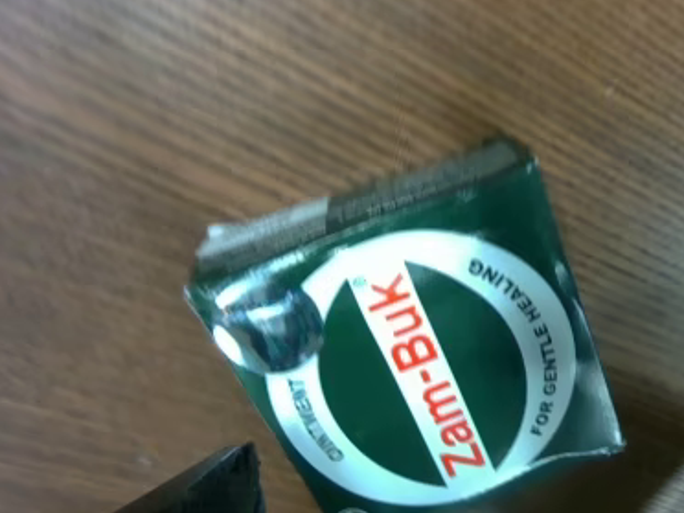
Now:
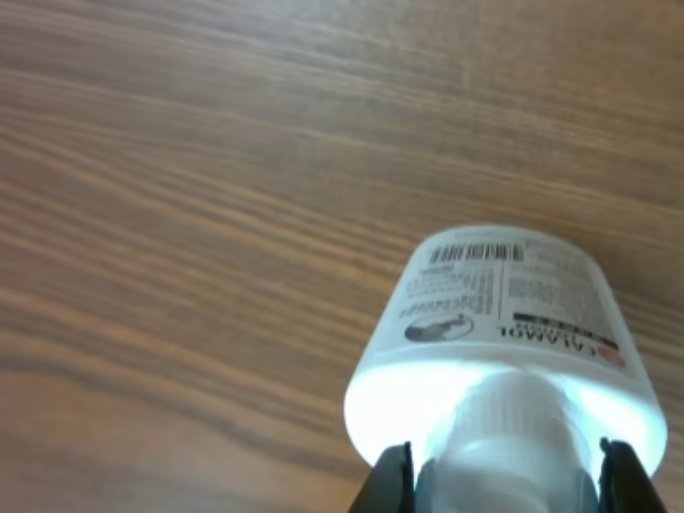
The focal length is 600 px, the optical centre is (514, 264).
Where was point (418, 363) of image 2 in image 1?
out of view
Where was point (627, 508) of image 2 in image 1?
on the gripper
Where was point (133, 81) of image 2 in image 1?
out of view
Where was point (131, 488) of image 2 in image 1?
out of view
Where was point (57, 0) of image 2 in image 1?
out of view
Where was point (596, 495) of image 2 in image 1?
on the gripper
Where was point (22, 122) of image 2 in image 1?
out of view
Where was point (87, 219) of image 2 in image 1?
out of view
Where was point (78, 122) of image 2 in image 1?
out of view
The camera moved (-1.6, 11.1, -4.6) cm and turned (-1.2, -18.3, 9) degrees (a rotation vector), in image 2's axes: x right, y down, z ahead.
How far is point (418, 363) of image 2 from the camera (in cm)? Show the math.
In image 1: out of view, so can't triangulate
Depth by eye ≈ 11.0 cm
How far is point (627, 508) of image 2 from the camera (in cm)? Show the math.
In image 1: it moves with the camera, so can't triangulate
Depth by eye ≈ 6.9 cm
